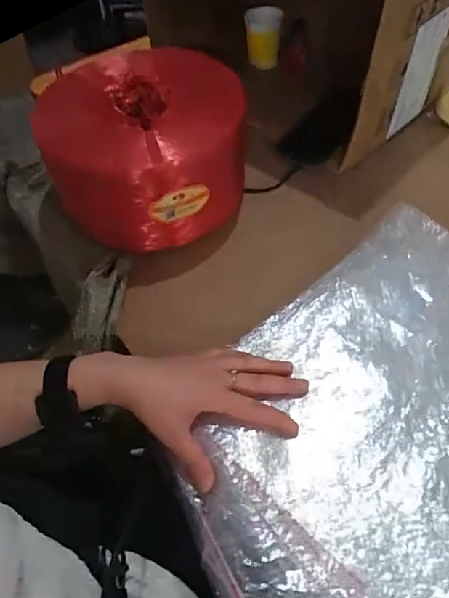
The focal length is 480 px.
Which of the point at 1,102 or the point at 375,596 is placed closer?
the point at 375,596

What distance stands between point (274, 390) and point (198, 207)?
9.10 inches

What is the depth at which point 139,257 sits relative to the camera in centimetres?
58.7

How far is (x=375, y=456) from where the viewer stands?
0.43m

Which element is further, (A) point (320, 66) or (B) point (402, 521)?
(A) point (320, 66)

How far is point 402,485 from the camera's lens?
411 mm

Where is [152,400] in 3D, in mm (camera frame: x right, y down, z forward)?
(-66, 92, 434)

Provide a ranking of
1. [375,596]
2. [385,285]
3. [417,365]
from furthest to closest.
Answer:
[385,285], [417,365], [375,596]

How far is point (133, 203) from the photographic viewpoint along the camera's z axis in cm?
53.9

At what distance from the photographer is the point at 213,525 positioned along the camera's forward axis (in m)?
0.41

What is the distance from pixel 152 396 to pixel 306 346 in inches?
6.86

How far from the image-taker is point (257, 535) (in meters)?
0.40

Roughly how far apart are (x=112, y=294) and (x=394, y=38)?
18.51 inches

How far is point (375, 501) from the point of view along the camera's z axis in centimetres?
40.5

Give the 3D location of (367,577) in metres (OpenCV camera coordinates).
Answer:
(0.110, 0.214, 0.368)

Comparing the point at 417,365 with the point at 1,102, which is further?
the point at 1,102

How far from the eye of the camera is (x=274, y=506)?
40.8 cm

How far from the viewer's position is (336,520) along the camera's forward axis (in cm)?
39.8

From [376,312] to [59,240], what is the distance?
16.16 inches

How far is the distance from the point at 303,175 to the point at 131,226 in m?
0.28

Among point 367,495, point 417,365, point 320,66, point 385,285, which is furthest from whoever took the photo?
point 320,66

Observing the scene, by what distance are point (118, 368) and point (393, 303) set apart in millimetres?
307

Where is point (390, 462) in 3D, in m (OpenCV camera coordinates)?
(0.148, 0.146, 0.426)
